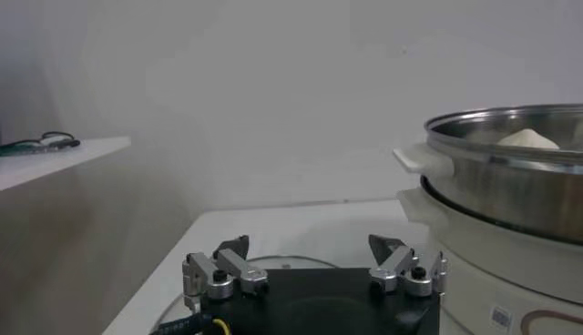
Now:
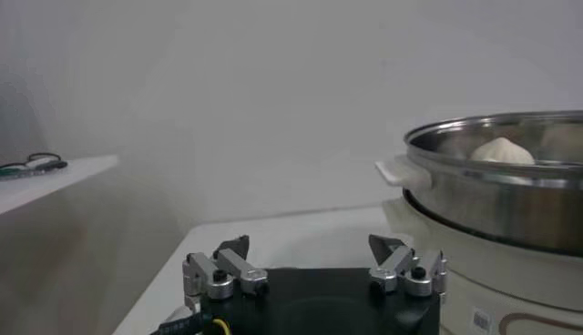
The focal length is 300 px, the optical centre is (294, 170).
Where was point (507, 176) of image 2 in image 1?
[536, 162]
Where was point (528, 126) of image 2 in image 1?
[558, 120]
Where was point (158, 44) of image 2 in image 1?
[174, 26]
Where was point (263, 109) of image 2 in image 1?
[277, 96]
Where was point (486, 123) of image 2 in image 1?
[513, 114]
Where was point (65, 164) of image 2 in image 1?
[78, 142]
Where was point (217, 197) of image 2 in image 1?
[227, 183]
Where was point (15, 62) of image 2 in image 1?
[33, 41]
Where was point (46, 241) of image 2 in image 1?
[58, 221]
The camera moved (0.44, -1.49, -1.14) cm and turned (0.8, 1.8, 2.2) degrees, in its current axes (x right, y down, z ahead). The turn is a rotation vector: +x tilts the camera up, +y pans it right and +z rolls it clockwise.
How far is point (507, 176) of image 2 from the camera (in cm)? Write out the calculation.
Same point in image 1: (536, 162)
Lens distortion: small
Without the rotation = (536, 162) rotated by (-0.8, -1.8, -2.2) degrees = (520, 157)
Disparity in y = 157 - 176 = -19 px
Pixels from centre = 157 - 170 = -13 px
Depth = (focal length * move down - pixels from centre * move ahead) / disparity = (300 * (-1.49) - (-13) * (-1.14)) / (-19) = (-447 - 14.82) / (-19) = -461.82 / (-19) = 24.3 cm
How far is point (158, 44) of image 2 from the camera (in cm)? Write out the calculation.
Same point in image 1: (174, 26)
Lens distortion: small
Without the rotation = (174, 26) rotated by (-0.8, -1.8, -2.2) degrees = (158, 34)
Disparity in y = 34 - 44 = -10 px
Pixels from centre = 34 - 170 = -136 px
Depth = (focal length * move down - pixels from centre * move ahead) / disparity = (300 * (-1.49) - (-136) * (-1.14)) / (-10) = (-447 - 155.04) / (-10) = -602.04 / (-10) = 60.2 cm
